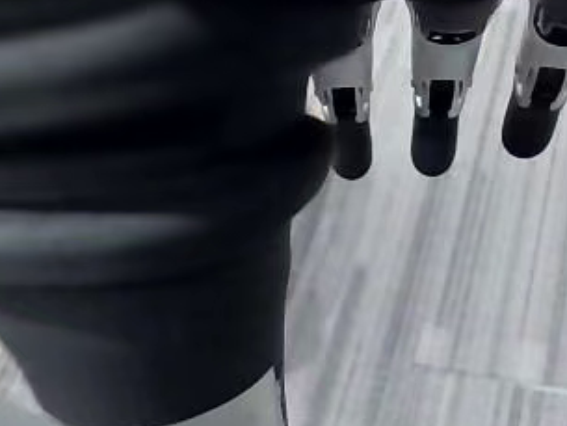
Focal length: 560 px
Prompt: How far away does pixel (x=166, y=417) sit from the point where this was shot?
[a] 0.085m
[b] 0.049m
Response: [b]

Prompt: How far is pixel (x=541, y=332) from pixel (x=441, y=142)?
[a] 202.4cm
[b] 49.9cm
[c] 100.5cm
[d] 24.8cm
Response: [b]

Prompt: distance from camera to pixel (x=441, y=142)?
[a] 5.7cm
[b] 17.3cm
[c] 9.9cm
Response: [b]

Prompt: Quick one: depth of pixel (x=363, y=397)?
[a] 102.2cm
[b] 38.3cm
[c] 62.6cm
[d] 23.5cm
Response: [c]

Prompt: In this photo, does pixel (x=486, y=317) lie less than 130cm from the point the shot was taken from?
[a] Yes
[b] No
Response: [a]

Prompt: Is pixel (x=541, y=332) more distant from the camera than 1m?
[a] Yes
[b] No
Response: [b]

